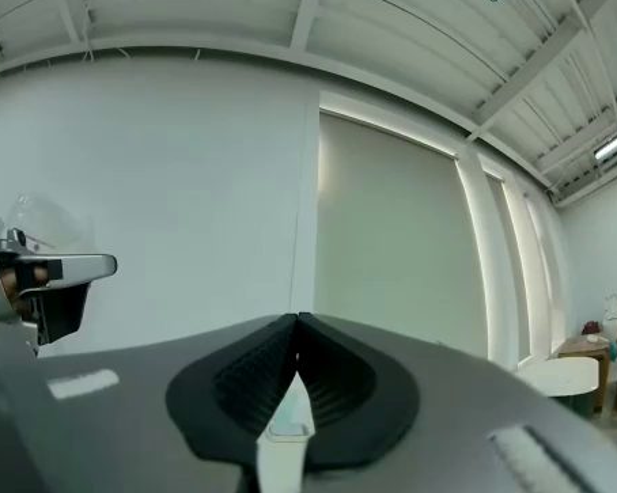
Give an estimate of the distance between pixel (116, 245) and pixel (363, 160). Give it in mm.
About 1528 millimeters.

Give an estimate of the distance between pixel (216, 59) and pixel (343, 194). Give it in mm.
About 1407 millimeters.

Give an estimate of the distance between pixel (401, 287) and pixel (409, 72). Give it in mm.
About 1714 millimeters.

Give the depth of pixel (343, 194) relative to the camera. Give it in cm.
About 124 centimeters.

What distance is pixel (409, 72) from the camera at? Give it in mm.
About 1263 millimeters.

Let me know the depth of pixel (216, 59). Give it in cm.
About 106 centimeters.

